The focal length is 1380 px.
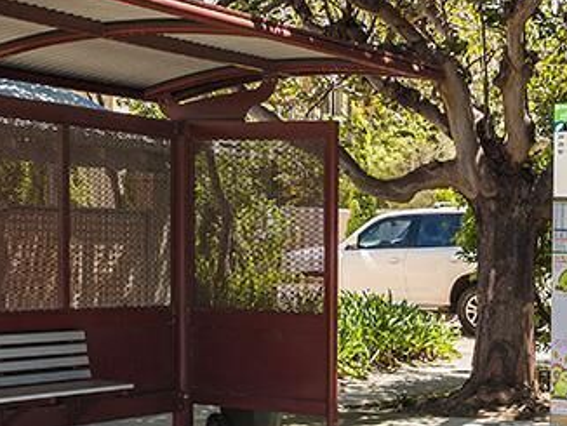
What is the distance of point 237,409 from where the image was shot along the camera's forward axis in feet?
34.4

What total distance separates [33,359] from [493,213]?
4.71m

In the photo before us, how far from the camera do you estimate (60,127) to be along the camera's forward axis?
9.96 meters

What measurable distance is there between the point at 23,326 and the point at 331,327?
217 centimetres

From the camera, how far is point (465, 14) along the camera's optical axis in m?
15.7

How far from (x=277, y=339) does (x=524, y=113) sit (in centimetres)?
343

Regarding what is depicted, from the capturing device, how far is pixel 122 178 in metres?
10.5

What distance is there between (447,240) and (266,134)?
11.1 m

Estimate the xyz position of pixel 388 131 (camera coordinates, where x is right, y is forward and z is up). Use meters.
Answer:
(1.32, 17.21, 1.02)

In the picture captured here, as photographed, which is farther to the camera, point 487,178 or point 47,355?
point 487,178

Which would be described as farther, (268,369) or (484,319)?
(484,319)

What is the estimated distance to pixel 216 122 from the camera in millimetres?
10756

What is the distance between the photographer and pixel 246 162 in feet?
34.9

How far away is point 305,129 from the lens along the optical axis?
10.1 m

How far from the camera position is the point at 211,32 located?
8348mm

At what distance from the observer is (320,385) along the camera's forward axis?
33.1ft

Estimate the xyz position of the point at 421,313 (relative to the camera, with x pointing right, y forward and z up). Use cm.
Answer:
(172, 1708, -125)

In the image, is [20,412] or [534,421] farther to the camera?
[534,421]

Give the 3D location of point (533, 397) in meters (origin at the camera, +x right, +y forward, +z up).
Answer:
(2.23, 12.25, -1.65)

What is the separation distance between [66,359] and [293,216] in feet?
6.36

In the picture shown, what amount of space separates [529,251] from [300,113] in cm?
500
